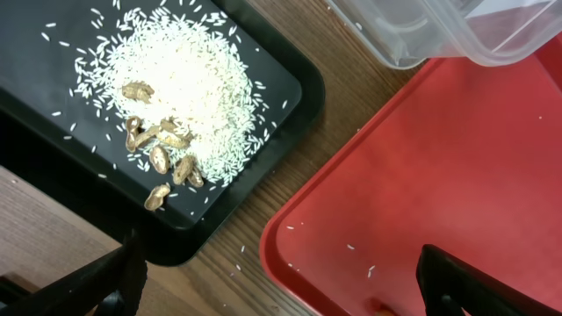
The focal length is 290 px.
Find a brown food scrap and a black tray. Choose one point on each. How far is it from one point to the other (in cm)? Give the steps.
Brown food scrap: pixel (154, 201), depth ≈ 23.8 cm
Black tray: pixel (46, 161), depth ≈ 21.6 cm
Offset across the image ≈ 8.1 cm
Depth offset = 23.8 - 21.6 = 2.2 cm
Straight-line distance = √(offset across the image² + depth offset²) = √(8.1² + 2.2²) = 8.4 cm
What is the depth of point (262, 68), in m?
0.219
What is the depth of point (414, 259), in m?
0.272
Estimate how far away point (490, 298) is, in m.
0.063
